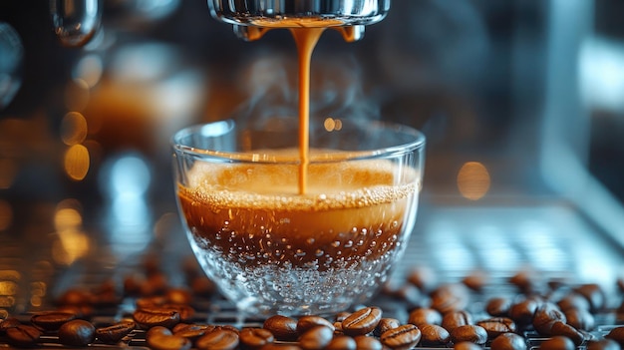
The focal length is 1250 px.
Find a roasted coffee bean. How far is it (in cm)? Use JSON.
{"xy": [156, 317], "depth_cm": 32.9}
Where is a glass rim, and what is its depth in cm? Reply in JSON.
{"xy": [313, 157], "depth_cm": 32.1}
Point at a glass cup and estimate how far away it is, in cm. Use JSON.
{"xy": [295, 219], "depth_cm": 32.0}
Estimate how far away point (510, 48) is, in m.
0.43
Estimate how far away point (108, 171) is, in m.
0.44
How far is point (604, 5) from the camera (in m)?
0.41
